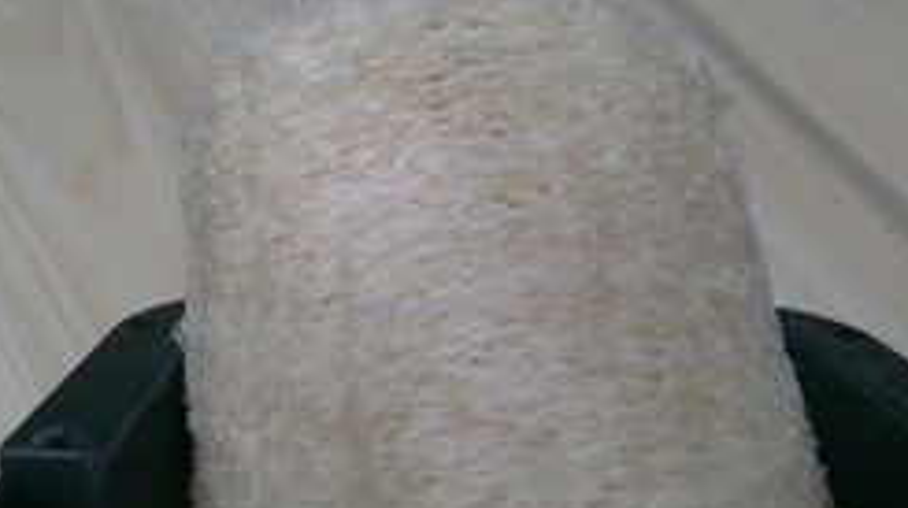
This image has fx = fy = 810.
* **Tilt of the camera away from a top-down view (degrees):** 32
